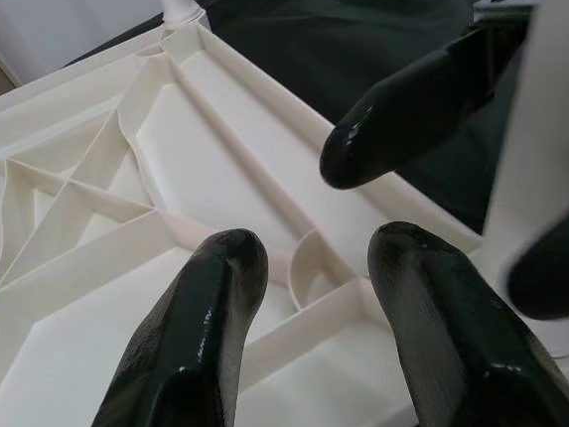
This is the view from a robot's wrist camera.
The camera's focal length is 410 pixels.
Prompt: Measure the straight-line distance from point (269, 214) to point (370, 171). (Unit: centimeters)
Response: 10.9cm

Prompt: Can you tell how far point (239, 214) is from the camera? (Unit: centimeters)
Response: 22.6cm

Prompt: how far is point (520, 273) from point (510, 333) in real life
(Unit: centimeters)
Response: 2.7cm

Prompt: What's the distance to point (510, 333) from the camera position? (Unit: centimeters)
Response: 6.0cm

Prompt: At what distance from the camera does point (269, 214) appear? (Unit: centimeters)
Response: 22.1cm

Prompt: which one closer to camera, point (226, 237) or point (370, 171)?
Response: point (226, 237)

